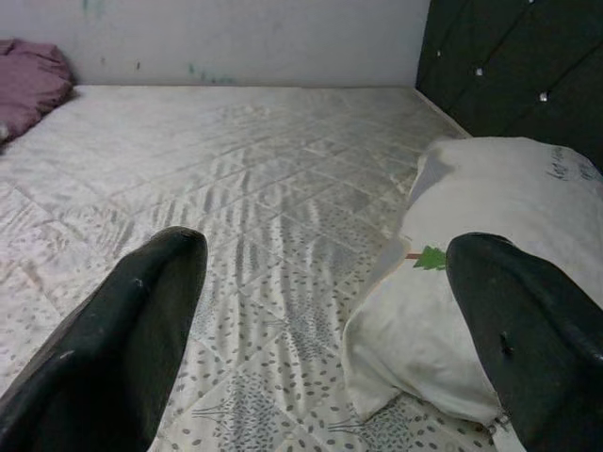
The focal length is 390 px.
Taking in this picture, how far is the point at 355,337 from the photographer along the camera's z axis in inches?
17.07

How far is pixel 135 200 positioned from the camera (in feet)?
2.502

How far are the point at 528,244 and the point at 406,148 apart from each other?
63.2 centimetres

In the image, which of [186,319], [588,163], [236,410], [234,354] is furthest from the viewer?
[588,163]

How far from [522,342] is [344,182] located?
79.5cm

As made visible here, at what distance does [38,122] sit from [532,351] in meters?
1.311

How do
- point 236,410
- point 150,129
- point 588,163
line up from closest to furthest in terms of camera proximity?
1. point 236,410
2. point 588,163
3. point 150,129

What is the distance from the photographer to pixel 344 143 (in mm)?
1031

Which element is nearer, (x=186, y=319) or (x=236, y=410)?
(x=186, y=319)

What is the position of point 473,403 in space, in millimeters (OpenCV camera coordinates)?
(168, 177, 384)

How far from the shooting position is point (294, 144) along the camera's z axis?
101.2cm

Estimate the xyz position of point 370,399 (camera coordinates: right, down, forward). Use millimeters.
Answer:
(72, 191, 424)

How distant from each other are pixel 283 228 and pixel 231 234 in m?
0.094

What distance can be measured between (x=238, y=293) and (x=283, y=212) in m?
0.228

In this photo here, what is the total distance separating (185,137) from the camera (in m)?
1.019

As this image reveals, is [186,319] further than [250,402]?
No

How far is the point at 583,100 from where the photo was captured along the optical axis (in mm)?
732

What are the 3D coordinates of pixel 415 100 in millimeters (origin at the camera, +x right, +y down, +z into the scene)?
(385, -447, 1352)

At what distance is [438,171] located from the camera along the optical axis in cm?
62.7

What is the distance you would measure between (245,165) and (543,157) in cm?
59.7

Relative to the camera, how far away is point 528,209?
18.64 inches

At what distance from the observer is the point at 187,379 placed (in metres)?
0.447
